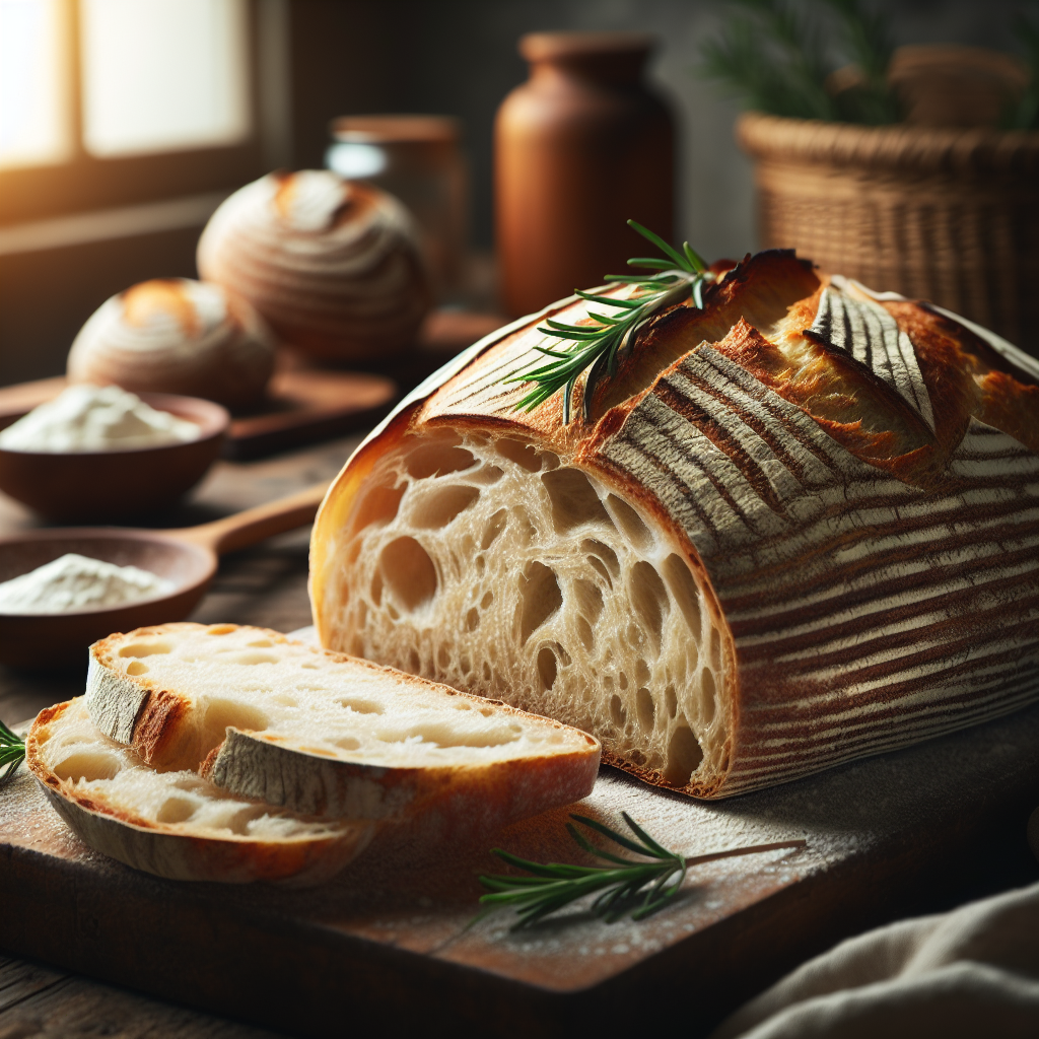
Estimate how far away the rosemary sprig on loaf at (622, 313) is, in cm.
101.3
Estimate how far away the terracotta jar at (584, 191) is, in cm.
151.6
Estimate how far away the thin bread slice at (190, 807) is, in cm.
82.9
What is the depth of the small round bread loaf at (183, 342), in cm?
132.6
